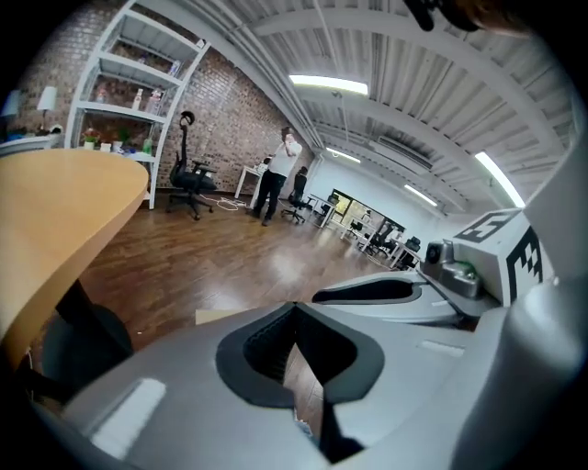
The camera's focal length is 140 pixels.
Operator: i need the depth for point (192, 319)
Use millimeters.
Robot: 591 mm
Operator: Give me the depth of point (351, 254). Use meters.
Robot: 2.94 m
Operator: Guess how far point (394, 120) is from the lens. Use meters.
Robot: 1.67 m
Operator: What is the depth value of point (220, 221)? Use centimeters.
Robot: 173 cm
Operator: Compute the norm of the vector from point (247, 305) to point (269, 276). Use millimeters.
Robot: 391 mm
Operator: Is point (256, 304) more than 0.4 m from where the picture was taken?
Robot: Yes
